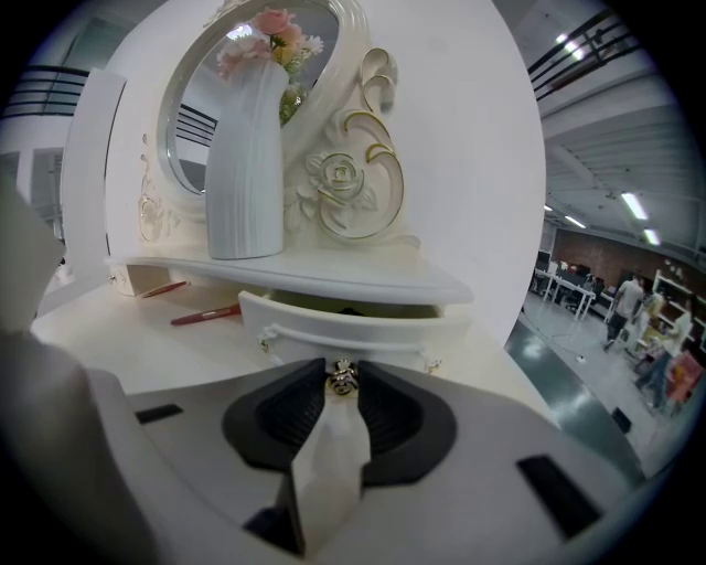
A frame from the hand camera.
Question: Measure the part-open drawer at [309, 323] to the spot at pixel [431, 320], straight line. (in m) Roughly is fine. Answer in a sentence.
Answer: The distance of the part-open drawer at [309, 323] from the spot at pixel [431, 320] is about 0.08 m.

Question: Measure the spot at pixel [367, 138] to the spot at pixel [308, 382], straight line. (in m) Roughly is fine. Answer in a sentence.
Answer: The distance of the spot at pixel [367, 138] from the spot at pixel [308, 382] is about 0.27 m.

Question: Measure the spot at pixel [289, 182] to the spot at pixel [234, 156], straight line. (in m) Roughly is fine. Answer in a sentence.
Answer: The distance of the spot at pixel [289, 182] from the spot at pixel [234, 156] is about 0.10 m.

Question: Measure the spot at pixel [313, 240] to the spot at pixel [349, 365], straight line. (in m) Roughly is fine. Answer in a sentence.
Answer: The distance of the spot at pixel [313, 240] from the spot at pixel [349, 365] is about 0.19 m.

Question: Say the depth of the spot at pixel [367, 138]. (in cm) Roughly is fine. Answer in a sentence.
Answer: The spot at pixel [367, 138] appears at a camera distance of 18 cm.

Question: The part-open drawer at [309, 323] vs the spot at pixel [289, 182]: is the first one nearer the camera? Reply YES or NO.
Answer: YES.

